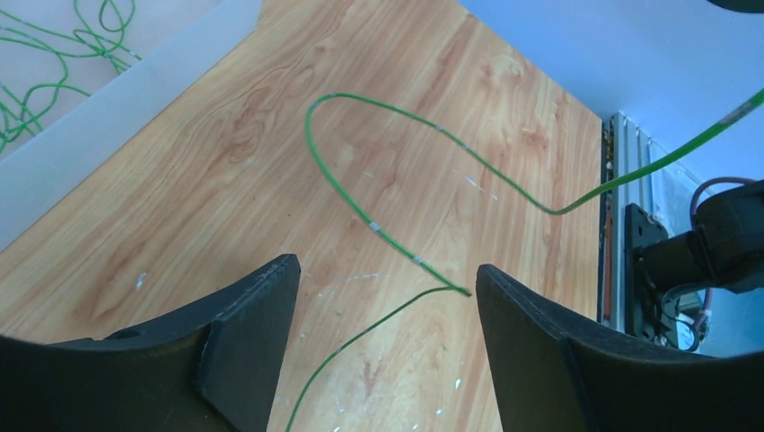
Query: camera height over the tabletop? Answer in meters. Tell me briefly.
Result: The camera is at 0.249m.
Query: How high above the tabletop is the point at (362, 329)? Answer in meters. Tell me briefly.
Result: Its height is 0.000m.
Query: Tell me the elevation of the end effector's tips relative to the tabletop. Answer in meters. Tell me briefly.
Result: I'd estimate 0.124m.
